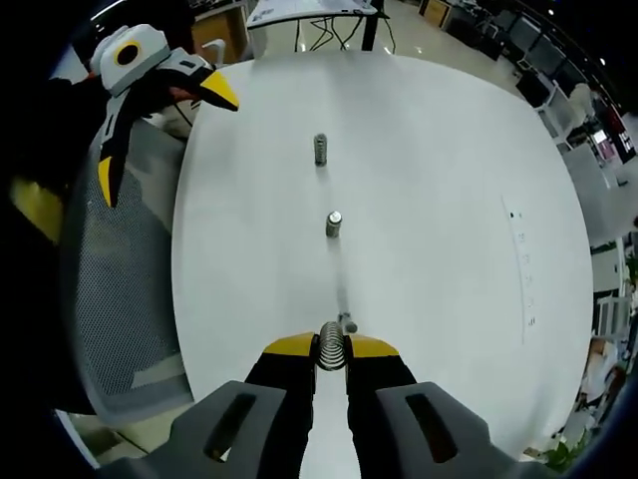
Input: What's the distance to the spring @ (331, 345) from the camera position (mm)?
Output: 107
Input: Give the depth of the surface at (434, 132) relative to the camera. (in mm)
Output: 313
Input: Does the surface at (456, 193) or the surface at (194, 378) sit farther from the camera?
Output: surface at (456, 193)
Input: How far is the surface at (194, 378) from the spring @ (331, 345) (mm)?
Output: 258
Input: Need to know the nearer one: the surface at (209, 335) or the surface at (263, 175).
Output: surface at (209, 335)
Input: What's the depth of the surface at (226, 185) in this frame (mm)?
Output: 274
